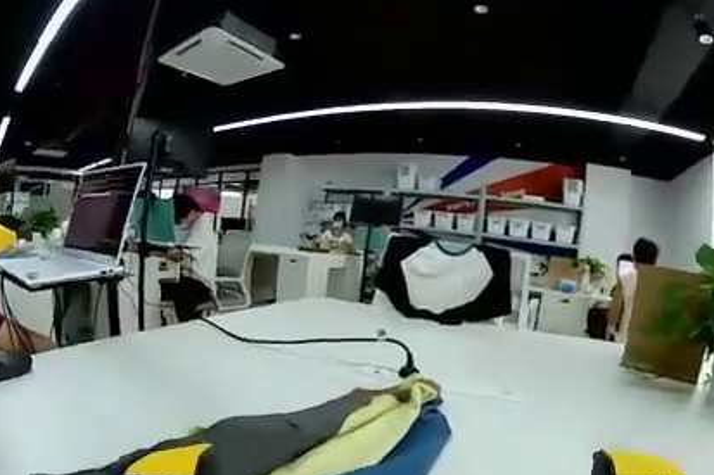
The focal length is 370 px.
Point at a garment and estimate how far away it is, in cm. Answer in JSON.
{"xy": [450, 289], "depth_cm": 121.4}
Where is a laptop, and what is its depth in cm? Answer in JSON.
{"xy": [95, 237], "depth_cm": 64.2}
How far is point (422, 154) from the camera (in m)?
5.541
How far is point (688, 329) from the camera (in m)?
0.536
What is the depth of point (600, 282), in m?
2.980
